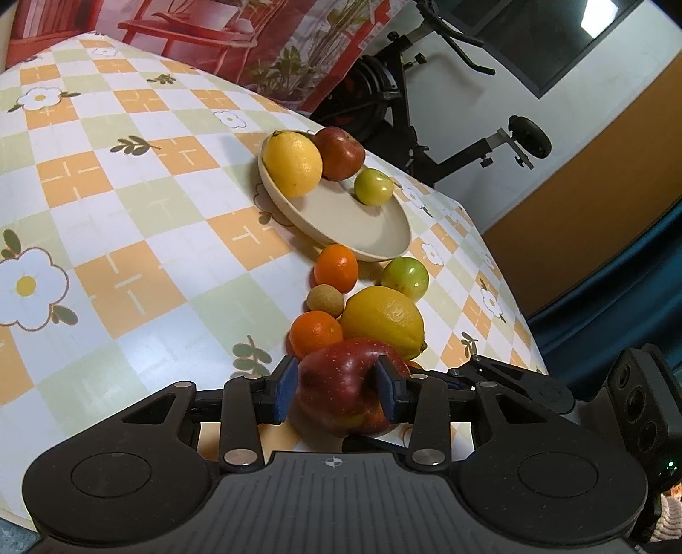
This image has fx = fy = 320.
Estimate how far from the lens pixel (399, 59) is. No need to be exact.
about 107 centimeters
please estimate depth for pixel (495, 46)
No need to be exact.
about 111 centimeters
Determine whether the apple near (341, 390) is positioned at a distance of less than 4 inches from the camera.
no
